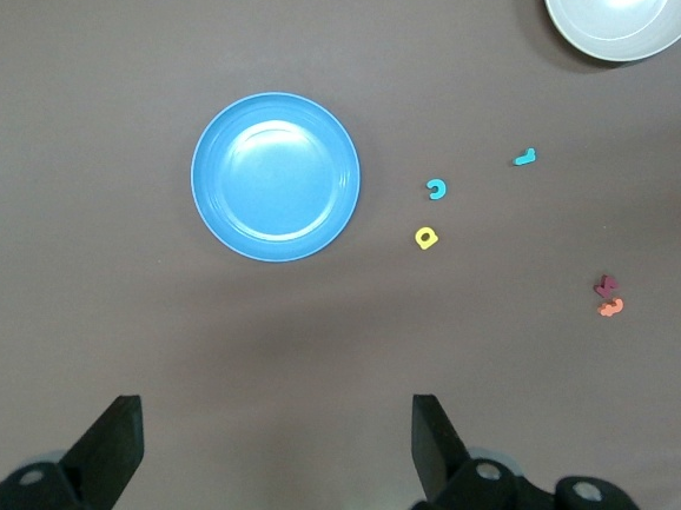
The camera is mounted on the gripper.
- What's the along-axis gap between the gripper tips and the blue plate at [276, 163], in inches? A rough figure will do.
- In the gripper's forward direction, the gap from the tips to the blue plate at [276, 163] measures 16 inches.
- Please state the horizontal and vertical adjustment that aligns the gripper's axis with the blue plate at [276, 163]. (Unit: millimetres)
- The alignment correction needed for the blue plate at [276, 163] in gripper coordinates is 28 millimetres left and 111 millimetres up.
